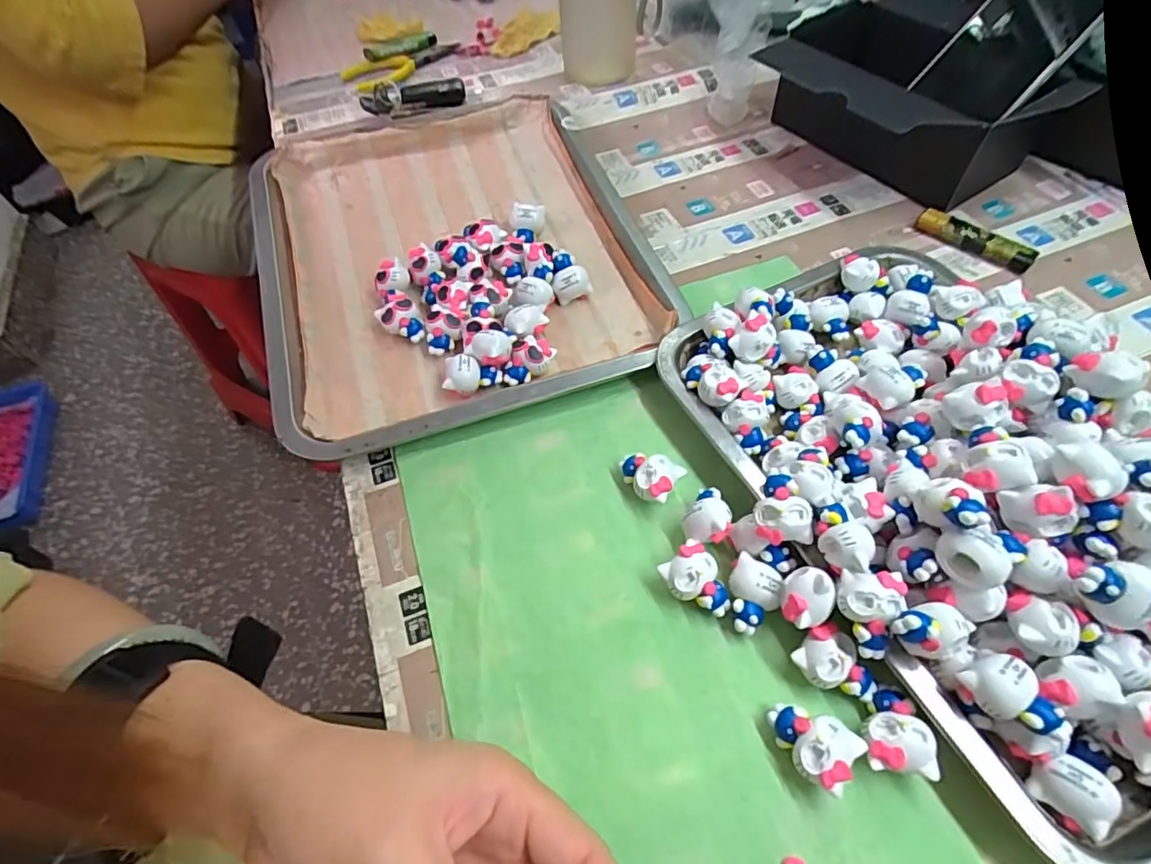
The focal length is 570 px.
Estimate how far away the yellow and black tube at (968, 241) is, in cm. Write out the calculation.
Edges: (918, 217), (1032, 265)
Physical size ≈ 8.8 cm
Size in the image = √((1032 - 918)² + (265 - 217)²) = 124 px
Distance from the camera = focal length × physical size / size in the image = 570 × 8.8 / 124 = 40.5 cm
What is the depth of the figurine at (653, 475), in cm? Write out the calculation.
Edges: (625, 456), (672, 491)
Physical size ≈ 3.2 cm
Size in the image = √((672 - 625)² + (491 - 456)²) = 59 px
Distance from the camera = focal length × physical size / size in the image = 570 × 3.2 / 59 = 30.9 cm
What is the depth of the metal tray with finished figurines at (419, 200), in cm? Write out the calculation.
Edges: (271, 417), (677, 308)
Physical size ≈ 31.4 cm
Size in the image = √((677 - 271)² + (417 - 308)²) = 420 px
Distance from the camera = focal length × physical size / size in the image = 570 × 31.4 / 420 = 42.6 cm
